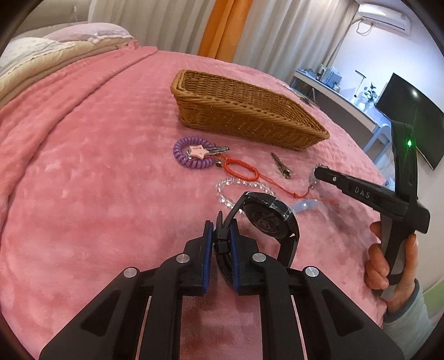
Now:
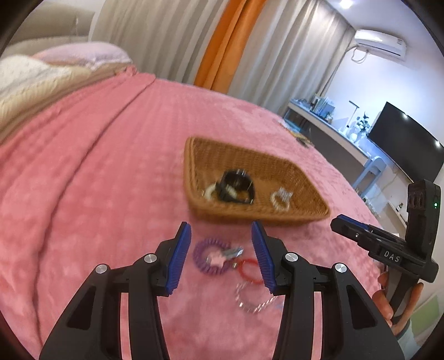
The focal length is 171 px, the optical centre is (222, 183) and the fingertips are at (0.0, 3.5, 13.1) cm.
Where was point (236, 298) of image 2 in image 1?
[218, 193]
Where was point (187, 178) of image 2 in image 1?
[174, 85]
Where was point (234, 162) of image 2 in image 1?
[228, 92]
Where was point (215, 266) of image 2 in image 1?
[195, 157]
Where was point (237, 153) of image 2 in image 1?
[230, 84]
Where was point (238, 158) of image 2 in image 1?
[232, 89]
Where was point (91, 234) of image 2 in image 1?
[80, 138]
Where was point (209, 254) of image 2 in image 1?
[189, 147]
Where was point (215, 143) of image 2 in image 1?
[208, 74]
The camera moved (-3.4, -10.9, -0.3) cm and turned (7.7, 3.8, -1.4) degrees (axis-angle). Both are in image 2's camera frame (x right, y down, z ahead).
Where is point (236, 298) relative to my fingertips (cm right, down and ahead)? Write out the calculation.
Match in image 1: (218, 193)
Lens distortion: too large to triangulate
Depth by eye ≈ 17.6 cm
Right of the camera ≈ 1.7 cm
Down from the camera ≈ 14.2 cm
From the fingertips = (right, down, depth) − fingertips = (1.7, 14.2, 17.6) − (0.0, 3.5, 13.1) = (1.7, 10.7, 4.5) cm
Would the fingertips close on that exact spot? no
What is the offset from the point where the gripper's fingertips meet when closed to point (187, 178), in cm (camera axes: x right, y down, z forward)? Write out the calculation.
Match in image 1: (174, 85)
Lens distortion: too large to triangulate
Depth by eye ≈ 22.6 cm
Right of the camera = (x − centre x) × depth ÷ focal length = (187 − 222) × 22.6 ÷ 171 = -4.6 cm
Down from the camera = (y − centre y) × depth ÷ focal length = (178 − 183) × 22.6 ÷ 171 = -0.7 cm
From the fingertips = (right, down, depth) − fingertips = (-4.6, -0.7, 22.6) − (0.0, 3.5, 13.1) = (-4.6, -4.2, 9.5) cm
Would the fingertips close on that exact spot? no
